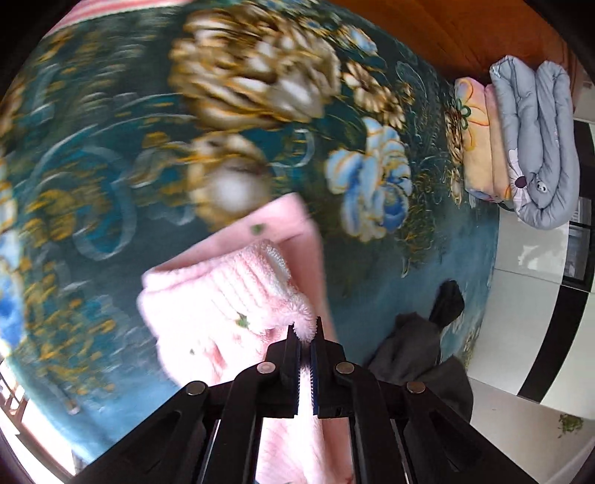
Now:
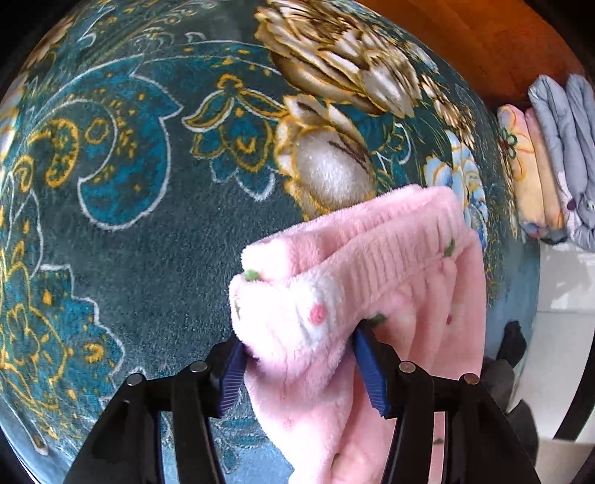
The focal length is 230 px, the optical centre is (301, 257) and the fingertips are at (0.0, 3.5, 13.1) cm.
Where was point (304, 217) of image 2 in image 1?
[209, 231]
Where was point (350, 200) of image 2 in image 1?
[245, 209]
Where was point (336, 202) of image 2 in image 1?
[233, 215]
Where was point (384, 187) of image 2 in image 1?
[279, 190]
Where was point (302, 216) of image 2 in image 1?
[208, 230]
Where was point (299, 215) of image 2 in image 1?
[206, 230]
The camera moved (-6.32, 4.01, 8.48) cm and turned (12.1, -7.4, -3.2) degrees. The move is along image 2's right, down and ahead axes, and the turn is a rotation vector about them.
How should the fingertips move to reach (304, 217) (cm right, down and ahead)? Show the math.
In image 1: (209, 231)
Lens distortion: too large to triangulate
Depth by eye ≈ 14.3 cm
Right of the camera = (x - centre x) × depth / focal length = (304 - 301) × 14.3 / 230 = 0.2 cm
Down from the camera = (y - centre y) × depth / focal length = (217 - 257) × 14.3 / 230 = -2.5 cm
Offset = (right, down, depth) - fingertips = (0.2, -2.5, 14.3) - (0.0, 3.5, 13.1) = (0.2, -6.0, 1.2) cm
Would closing now pinch that exact spot? no
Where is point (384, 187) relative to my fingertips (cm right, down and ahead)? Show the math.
In image 1: (279, 190)
Lens distortion: too large to triangulate
Depth by eye ≈ 17.6 cm
Right of the camera ≈ 7.0 cm
Down from the camera ≈ -5.8 cm
Offset = (right, down, depth) - fingertips = (7.0, -5.8, 17.6) - (0.0, 3.5, 13.1) = (7.0, -9.3, 4.5) cm
Would closing now pinch that exact spot? no
